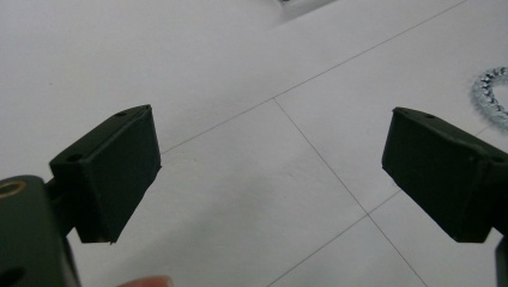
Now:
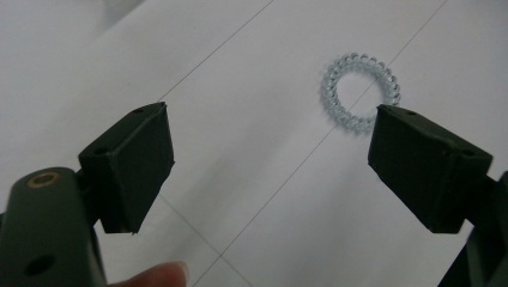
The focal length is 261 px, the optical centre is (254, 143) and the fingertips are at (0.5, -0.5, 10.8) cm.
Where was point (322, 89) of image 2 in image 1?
[474, 92]
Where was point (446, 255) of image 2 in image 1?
out of view
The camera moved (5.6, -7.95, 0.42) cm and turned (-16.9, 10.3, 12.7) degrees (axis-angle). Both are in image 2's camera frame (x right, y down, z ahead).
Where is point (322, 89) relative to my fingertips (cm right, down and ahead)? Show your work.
Match in image 1: (474, 92)
Lens distortion: small
Without the rotation = (474, 92) rotated by (16.9, -10.3, -12.7) degrees = (401, -27)
Disparity in y = -27 - 89 = -116 px
Pixels from centre = -27 - 143 = -170 px
Depth = (focal length * move down - pixels from centre * move ahead) / disparity = (261 * (-7.95) - (-170) * 0.42) / (-116) = (-2074.95 - (-71.4)) / (-116) = -2003.55 / (-116) = 17.3 cm
Right of the camera = (x - centre x) * depth / focal length = (322 - 254) * 17.3 / 261 = 4.5 cm
Down from the camera = (y - centre y) * depth / focal length = (89 - 143) * 17.3 / 261 = -3.6 cm
Offset = (right, down, depth) - fingertips = (4.5, -3.6, 17.3) - (0.5, -0.5, 10.8) = (4.0, -3.1, 6.5) cm
Is that point where the fingertips would close? no
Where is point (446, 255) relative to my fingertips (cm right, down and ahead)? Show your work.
Match in image 1: out of view, so can't triangulate
Depth ≈ 15.9 cm
Right of the camera = (x - centre x) * depth / focal length = (446 - 254) * 15.9 / 261 = 11.7 cm
Down from the camera = (y - centre y) * depth / focal length = (255 - 143) * 15.9 / 261 = 6.8 cm
Offset = (right, down, depth) - fingertips = (11.7, 6.8, 15.9) - (0.5, -0.5, 10.8) = (11.2, 7.3, 5.1) cm
Is that point where the fingertips would close? no
